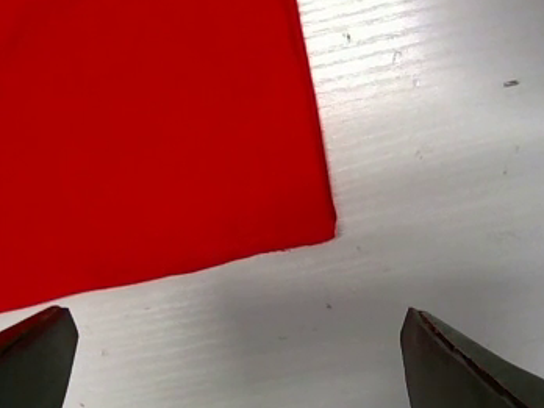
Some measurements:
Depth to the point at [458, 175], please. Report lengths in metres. 0.198 m
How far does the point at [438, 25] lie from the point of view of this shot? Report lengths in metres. 0.192 m
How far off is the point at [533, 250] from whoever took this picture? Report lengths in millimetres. 199 mm
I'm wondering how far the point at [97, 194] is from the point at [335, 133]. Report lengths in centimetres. 8.4 cm
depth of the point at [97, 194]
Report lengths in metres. 0.213 m
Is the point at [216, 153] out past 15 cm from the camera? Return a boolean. True
